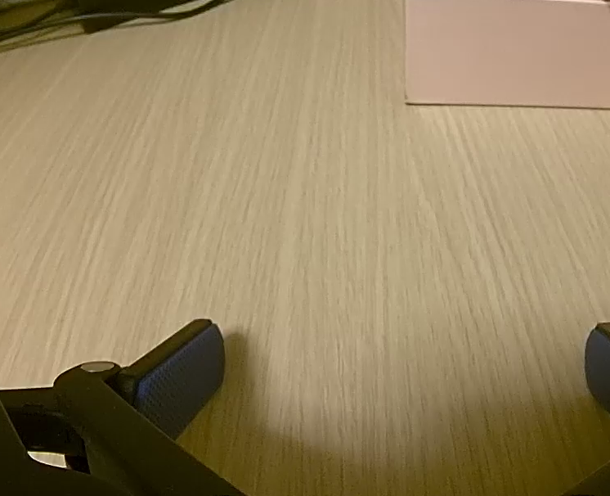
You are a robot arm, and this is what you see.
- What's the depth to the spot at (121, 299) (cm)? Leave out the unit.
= 20.4
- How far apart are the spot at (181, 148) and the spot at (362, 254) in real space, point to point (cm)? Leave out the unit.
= 10.4
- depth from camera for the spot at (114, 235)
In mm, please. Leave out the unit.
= 227
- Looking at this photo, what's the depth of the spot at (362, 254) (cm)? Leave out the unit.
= 20.6
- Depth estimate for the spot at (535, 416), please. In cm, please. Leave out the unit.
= 15.3
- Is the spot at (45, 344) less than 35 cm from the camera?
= Yes.
